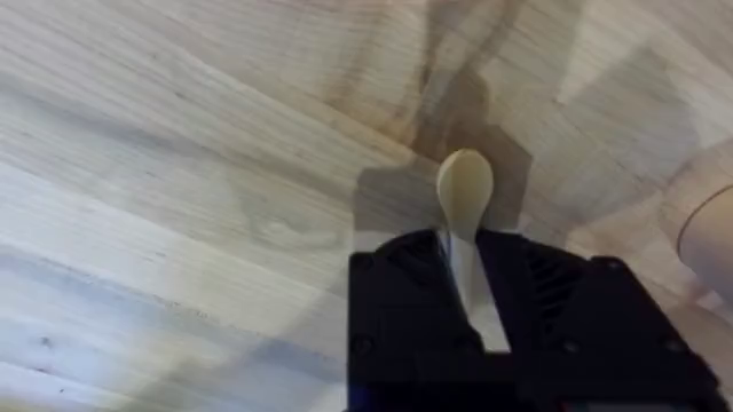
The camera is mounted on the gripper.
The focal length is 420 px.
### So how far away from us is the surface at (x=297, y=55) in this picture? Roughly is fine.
162 mm

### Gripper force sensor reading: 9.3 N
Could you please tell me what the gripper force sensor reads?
The gripper force sensor reads 9.3 N.

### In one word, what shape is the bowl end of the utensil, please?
Oval

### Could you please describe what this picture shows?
A black gripper holds a small, pale spoon above a light wood-grain surface, with a rounded tan object partly visible at the right edge.

